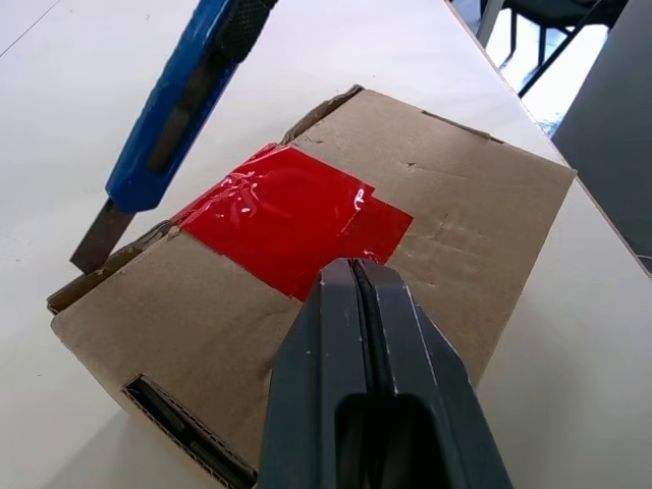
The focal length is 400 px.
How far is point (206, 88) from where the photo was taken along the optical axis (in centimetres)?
9.6

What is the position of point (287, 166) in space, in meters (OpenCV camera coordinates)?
(-0.012, -0.026, 0.129)

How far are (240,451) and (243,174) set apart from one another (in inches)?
3.16

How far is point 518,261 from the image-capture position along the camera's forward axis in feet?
0.368

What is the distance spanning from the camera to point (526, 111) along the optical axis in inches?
10.50

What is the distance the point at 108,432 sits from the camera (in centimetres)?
12.2

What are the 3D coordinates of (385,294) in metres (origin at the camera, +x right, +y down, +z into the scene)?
(0.011, 0.009, 0.077)

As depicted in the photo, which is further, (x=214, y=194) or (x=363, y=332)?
(x=214, y=194)

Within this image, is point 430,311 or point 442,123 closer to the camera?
point 430,311

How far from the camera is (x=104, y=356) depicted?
0.296 ft

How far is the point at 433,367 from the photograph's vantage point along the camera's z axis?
61mm

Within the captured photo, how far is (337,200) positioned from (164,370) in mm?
66

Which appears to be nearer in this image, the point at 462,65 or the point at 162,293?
the point at 162,293

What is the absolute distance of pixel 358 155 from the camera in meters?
0.136

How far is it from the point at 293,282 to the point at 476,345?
0.048 metres

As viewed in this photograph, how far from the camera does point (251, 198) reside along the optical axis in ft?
0.395

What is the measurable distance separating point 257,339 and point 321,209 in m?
0.043

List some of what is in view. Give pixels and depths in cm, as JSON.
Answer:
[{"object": "blue cutter", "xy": [167, 111], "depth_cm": 9.4}]
